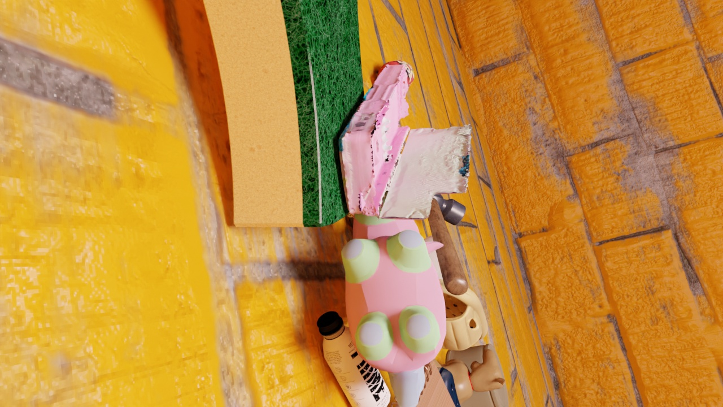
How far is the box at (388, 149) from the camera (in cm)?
52.4
